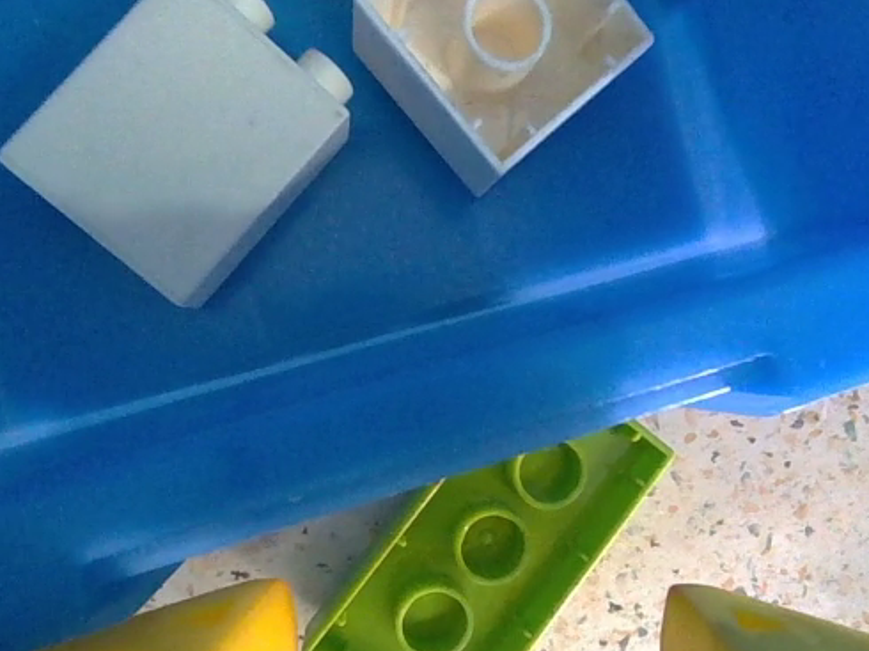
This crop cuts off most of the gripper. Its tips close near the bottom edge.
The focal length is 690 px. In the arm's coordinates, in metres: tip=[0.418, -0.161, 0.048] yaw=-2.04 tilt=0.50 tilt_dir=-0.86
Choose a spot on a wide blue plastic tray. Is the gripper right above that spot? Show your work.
Wide blue plastic tray: pixel (433, 387)
Spot straight below the gripper: (450, 571)
Error right in the image ~ -0.009 m
Error up in the image ~ 0.033 m
Image right, in the arm's axes = (cos(yaw), sin(yaw)) = (cos(-2.04), sin(-2.04)) = (-0.452, -0.892)
Image up, in the arm's axes = (-sin(yaw), cos(yaw)) = (0.892, -0.452)
Move = error right * image right + error up * image up = -0.009 * (-0.452, -0.892) + 0.033 * (0.892, -0.452) = (0.034, -0.007) m
Target = tip + move = (0.418, -0.161) + (0.034, -0.007) = (0.452, -0.168) m
Length of the move = sqrt(0.034**2 + (-0.007)**2) = 0.035 m
Lined up (within 0.02 m)? 0.035 >= 0.02, so no
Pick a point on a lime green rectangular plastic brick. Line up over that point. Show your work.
Lime green rectangular plastic brick: pixel (495, 573)
Spot straight below the gripper: (450, 571)
Error right in the image ~ 0.007 m
Error up in the image ~ -0.001 m
Image right, in the arm's axes = (cos(yaw), sin(yaw)) = (cos(-2.04), sin(-2.04)) = (-0.452, -0.892)
Image up, in the arm's axes = (-sin(yaw), cos(yaw)) = (0.892, -0.452)
Move = error right * image right + error up * image up = 0.007 * (-0.452, -0.892) + (-0.001) * (0.892, -0.452) = (-0.004, -0.006) m
Target = tip + move = (0.418, -0.161) + (-0.004, -0.006) = (0.414, -0.167) m
Length of the move = sqrt((-0.004)**2 + (-0.006)**2) = 0.007 m
Lined up before moving (within 0.02 m)? 0.007 < 0.02, so yes
